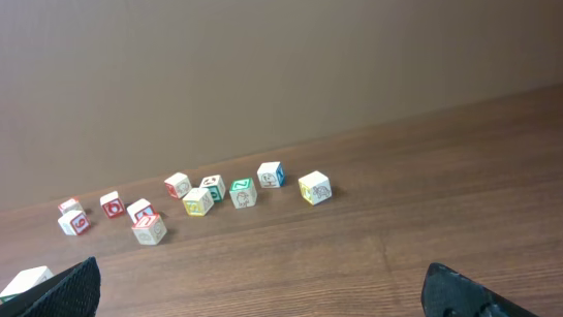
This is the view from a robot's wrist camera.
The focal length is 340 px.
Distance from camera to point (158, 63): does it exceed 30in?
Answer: No
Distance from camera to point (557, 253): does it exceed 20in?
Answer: No
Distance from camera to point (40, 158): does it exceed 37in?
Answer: No
